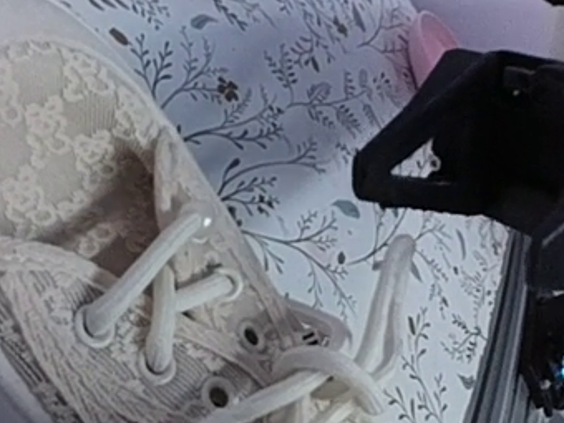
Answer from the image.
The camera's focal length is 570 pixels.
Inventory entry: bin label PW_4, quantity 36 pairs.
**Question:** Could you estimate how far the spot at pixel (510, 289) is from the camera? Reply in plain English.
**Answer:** Looks like 0.493 m.

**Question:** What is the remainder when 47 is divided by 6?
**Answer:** The remainder is 5.

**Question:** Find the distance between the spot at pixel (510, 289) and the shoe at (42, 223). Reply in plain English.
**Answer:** ~0.466 m

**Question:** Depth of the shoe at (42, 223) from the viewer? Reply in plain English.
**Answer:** Depth: 0.115 m.

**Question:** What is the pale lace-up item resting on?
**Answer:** It is resting on a white surface with a leafy floral print.

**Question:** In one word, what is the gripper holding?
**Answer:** Nothing

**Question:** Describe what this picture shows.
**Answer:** A cream floral-patterned shoe with white laces sits on a white surface printed with leafy sprigs, with a black gripper finger at the right.

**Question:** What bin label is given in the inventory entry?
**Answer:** PW_4

